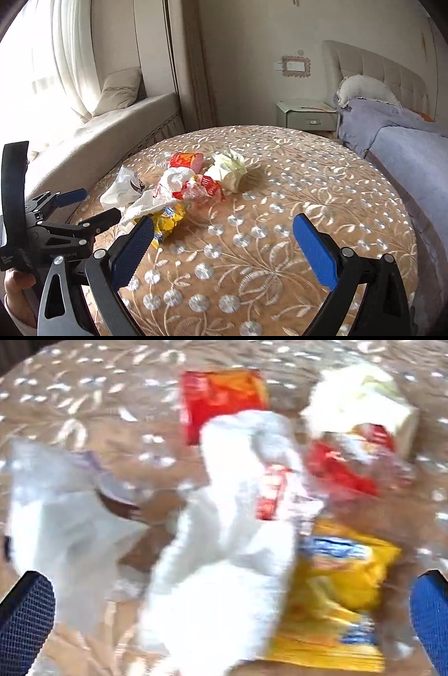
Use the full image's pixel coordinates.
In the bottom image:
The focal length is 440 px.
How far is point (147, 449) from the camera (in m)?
0.316
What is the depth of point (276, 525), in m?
0.213
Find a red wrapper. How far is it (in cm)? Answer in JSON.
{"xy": [223, 402], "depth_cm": 29.4}
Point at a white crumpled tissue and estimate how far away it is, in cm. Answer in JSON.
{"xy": [220, 588], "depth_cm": 17.8}
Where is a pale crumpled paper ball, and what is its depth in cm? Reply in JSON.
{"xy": [362, 406], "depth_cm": 27.7}
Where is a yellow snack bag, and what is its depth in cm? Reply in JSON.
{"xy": [334, 595], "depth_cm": 19.4}
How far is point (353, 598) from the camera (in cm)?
19.3
